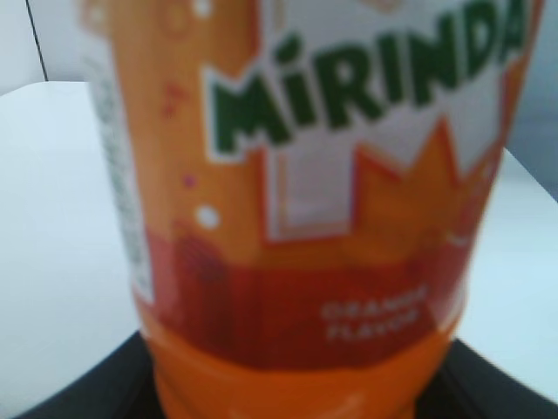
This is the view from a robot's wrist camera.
Question: what's the real distance point [5, 296] to point [9, 352]
(Unit: inches)
Answer: 1.7

Question: Depth to point [499, 220], please. (Unit: inches)
Answer: 13.1

Question: How much distance lies between point [5, 223] and point [545, 307], point to point, in inches?
Answer: 14.1

Question: What's the distance to point [9, 352] from the camera position, in inches?
Answer: 8.7

Question: What is the distance between the camera and point [509, 225], in inches?
Answer: 12.9

